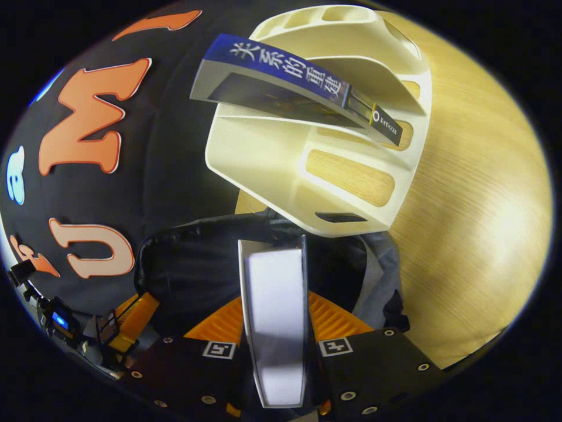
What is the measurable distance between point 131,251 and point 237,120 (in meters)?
0.530

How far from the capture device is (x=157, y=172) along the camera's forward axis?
1.314 feet

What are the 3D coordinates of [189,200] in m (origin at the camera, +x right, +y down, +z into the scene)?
(-0.270, -0.036, 0.510)

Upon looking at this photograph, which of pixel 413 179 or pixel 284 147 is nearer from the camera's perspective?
pixel 413 179

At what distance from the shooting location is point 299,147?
33.7 cm

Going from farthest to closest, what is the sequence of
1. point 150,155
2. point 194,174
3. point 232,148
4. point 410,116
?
1. point 194,174
2. point 150,155
3. point 232,148
4. point 410,116

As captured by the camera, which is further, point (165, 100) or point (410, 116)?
point (165, 100)

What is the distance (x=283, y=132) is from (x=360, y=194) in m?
0.180

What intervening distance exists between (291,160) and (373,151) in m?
0.159

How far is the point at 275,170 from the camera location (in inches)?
12.93

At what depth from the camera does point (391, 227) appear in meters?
0.209

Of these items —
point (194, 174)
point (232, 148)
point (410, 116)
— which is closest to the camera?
point (410, 116)

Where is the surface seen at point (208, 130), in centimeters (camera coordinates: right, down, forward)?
(-19.0, -24.5, 43.0)

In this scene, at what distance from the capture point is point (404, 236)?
0.638 ft

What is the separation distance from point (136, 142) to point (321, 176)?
1.413ft

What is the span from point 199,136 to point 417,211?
0.501 meters

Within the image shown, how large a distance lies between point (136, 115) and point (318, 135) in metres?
0.417

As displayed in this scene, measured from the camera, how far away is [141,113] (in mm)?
290

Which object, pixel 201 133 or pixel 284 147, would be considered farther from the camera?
pixel 201 133

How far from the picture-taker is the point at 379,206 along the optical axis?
0.223 m

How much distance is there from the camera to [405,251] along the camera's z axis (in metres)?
0.191

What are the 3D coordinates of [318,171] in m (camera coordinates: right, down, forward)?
(0.065, -0.078, 0.314)

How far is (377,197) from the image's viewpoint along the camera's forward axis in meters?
0.226
